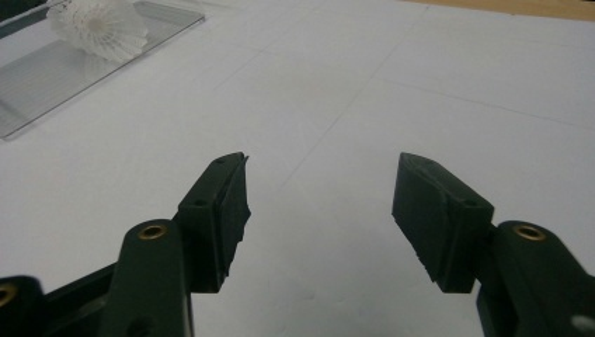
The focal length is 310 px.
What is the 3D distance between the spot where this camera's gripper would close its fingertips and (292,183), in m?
0.08

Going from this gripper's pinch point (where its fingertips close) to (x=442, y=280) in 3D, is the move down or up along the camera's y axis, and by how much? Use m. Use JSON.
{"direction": "down", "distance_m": 0.022}

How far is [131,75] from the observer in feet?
1.02

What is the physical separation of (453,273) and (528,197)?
129 mm

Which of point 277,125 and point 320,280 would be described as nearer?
point 320,280

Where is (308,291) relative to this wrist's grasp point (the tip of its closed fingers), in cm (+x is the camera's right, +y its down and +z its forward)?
(-0.3, 5.4, 3.6)

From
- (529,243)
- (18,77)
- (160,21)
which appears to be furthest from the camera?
(160,21)

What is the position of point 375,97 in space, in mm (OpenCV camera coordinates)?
(62, -56, 240)

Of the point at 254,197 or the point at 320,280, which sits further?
the point at 254,197

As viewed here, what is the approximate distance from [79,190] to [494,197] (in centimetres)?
26.9

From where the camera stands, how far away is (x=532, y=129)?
0.654 feet

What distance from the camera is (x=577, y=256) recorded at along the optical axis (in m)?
0.14

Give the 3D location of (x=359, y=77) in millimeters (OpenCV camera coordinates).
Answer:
(53, -77, 259)

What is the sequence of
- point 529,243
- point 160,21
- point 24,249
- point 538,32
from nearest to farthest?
point 529,243, point 24,249, point 538,32, point 160,21

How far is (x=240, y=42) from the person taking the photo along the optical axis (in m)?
0.33

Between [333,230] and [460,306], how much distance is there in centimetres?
6.9

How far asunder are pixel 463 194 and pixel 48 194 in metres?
0.26

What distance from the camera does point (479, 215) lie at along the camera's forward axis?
0.07m

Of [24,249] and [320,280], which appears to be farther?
[24,249]

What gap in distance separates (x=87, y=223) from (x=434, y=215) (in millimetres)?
205

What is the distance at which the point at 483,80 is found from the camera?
23.8 cm

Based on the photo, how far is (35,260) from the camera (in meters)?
0.18

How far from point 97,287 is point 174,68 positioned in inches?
11.41

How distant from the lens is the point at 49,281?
6.70 inches

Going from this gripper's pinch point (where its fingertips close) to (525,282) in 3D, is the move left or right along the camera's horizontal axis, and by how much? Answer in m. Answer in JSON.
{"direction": "right", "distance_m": 0.032}

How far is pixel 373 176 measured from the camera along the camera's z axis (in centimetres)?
19.0

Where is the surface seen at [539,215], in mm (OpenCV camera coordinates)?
(128, 25, 160)
